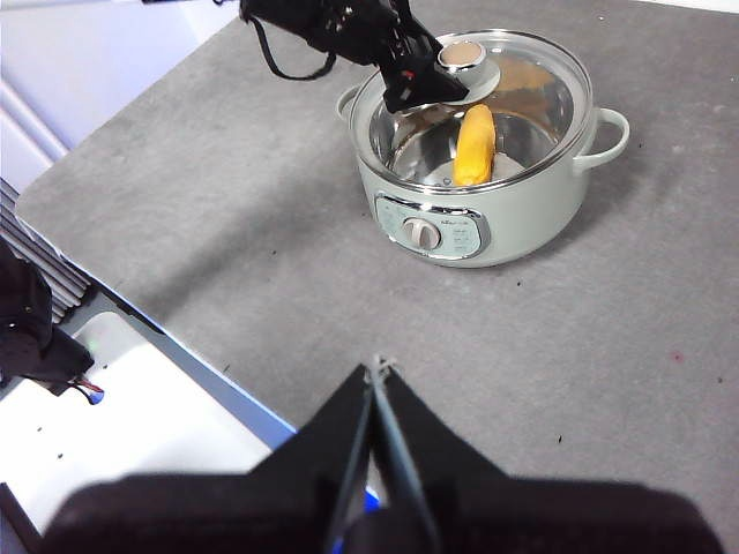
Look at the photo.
(1) Estimate the camera's range to the pot at (484, 218). A rough figure will do. Reply in plain English.
Solution: Seen from the camera, the pot at (484, 218) lies at a depth of 487 mm.
(2) how far away is the surface at (185, 450) from the pot at (484, 218)
A rough figure will do. Reply in plain English.
Solution: The surface at (185, 450) lies at a distance from the pot at (484, 218) of about 377 mm.
(3) Is the surface at (528, 373) nearer to the camera than the surface at (367, 254), or the other way round? Reply in plain English.
Solution: Comparing the surface at (367, 254) and the surface at (528, 373), the smaller distance from the camera belongs to the surface at (528, 373).
